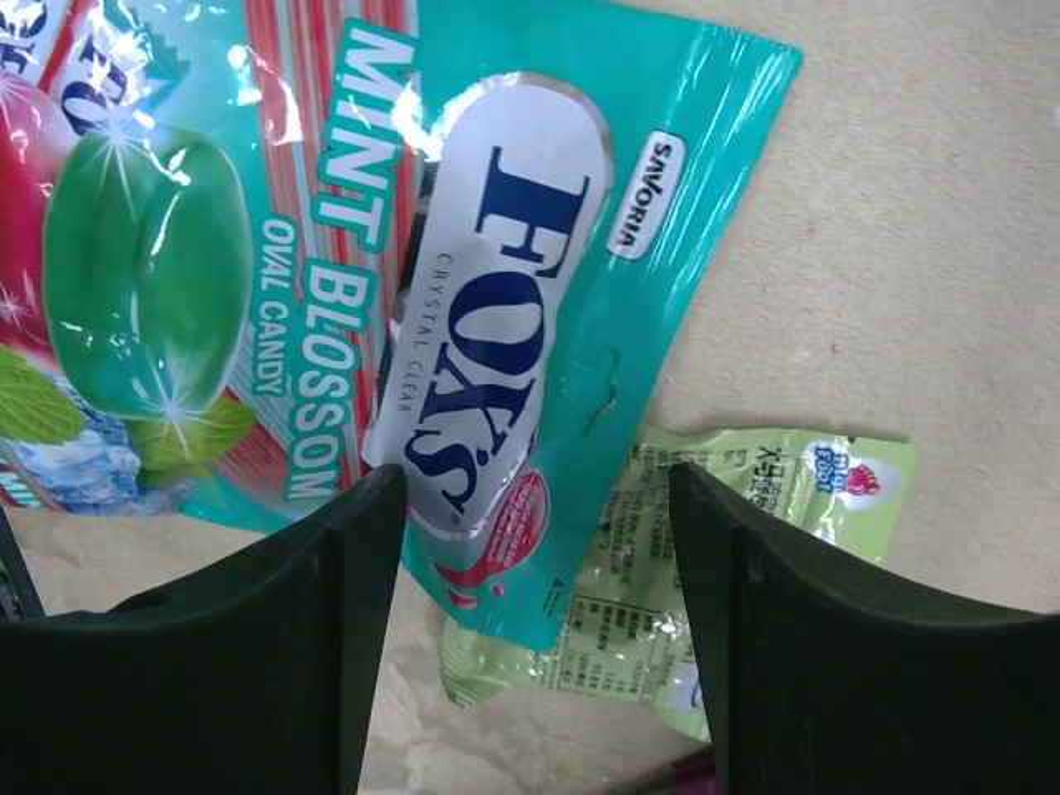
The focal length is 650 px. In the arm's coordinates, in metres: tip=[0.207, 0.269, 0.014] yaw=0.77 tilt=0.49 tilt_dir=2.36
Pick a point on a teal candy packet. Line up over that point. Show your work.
Teal candy packet: at (587, 136)
Where the gripper would land: (536, 475)
Error right in the picture: about 0.010 m
Error up in the picture: about 0.072 m
Picture right, in the arm's axes = (cos(yaw), sin(yaw)) = (cos(0.77), sin(0.77)) = (0.718, 0.696)
Picture up, in the arm's axes = (-sin(yaw), cos(yaw)) = (-0.696, 0.718)
Move = error right * picture right + error up * picture up = 0.010 * (0.718, 0.696) + 0.072 * (-0.696, 0.718) = (-0.043, 0.059) m
Target = tip + move = (0.207, 0.269) + (-0.043, 0.059) = (0.164, 0.328) m
Distance to move = sqrt((-0.043)^2 + 0.059^2) = 0.073 m
Already lined up (within 0.02 m)? 0.073 >= 0.02, so no
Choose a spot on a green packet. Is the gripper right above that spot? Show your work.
Green packet: at (623, 650)
Where the gripper would land: (536, 475)
Error right in the picture: about 0.021 m
Error up in the picture: about -0.044 m
Picture right, in the arm's axes = (cos(yaw), sin(yaw)) = (cos(0.77), sin(0.77)) = (0.718, 0.696)
Picture up, in the arm's axes = (-sin(yaw), cos(yaw)) = (-0.696, 0.718)
Move = error right * picture right + error up * picture up = 0.021 * (0.718, 0.696) + (-0.044) * (-0.696, 0.718) = (0.046, -0.017) m
Target = tip + move = (0.207, 0.269) + (0.046, -0.017) = (0.253, 0.252) m
Distance to move = sqrt(0.046^2 + (-0.017)^2) = 0.049 m
Lined up (within 0.02 m)? 0.049 >= 0.02, so no
